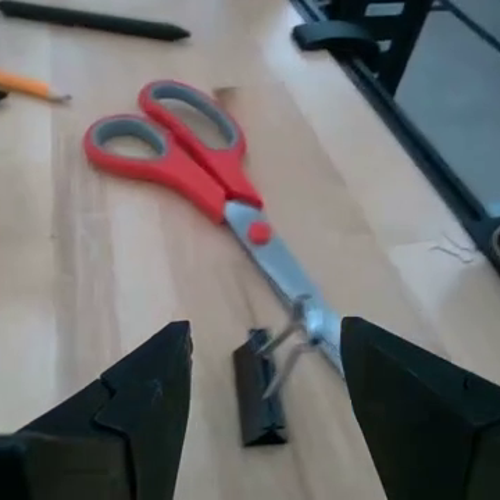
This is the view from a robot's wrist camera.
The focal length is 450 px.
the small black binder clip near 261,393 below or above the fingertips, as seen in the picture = below
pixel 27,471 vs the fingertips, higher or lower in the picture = lower
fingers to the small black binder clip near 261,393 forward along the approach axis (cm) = 2.6
